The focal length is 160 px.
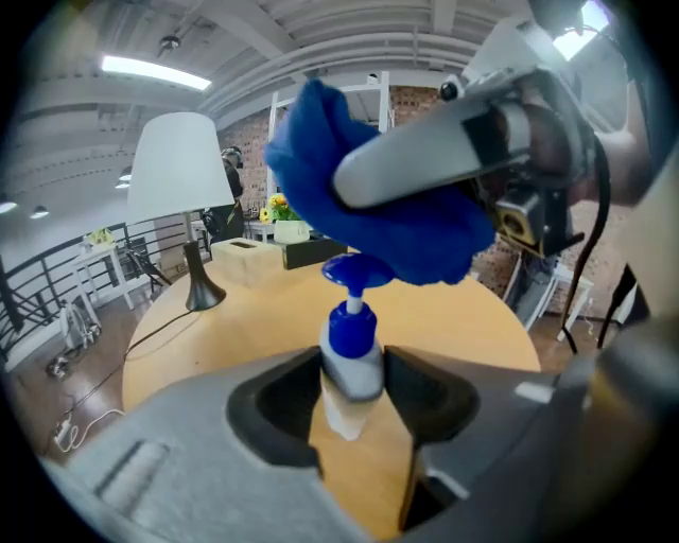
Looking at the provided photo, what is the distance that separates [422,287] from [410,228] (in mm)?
394

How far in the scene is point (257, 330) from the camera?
0.24 m

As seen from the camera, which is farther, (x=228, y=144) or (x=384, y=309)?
(x=228, y=144)

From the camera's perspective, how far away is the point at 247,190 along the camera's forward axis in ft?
6.57

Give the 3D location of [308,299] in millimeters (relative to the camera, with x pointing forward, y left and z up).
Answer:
(342, 85, -68)

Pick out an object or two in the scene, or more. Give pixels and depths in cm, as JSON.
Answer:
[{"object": "soap dispenser", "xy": [351, 345], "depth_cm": 6.5}]

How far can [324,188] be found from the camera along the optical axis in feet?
0.26

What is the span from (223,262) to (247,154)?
8.020ft

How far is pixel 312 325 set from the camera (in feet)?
0.89

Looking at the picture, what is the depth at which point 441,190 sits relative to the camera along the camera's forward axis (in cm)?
8.8

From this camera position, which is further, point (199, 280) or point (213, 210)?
point (213, 210)

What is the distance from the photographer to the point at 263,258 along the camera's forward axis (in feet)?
1.24

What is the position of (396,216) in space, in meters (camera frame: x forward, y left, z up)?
(0.084, -0.027, 0.029)

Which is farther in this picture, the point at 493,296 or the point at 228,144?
the point at 228,144

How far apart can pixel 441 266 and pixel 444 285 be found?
434mm

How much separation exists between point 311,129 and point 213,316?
1.137 feet

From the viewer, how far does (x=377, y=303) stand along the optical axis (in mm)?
345

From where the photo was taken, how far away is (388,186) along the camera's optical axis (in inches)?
2.76
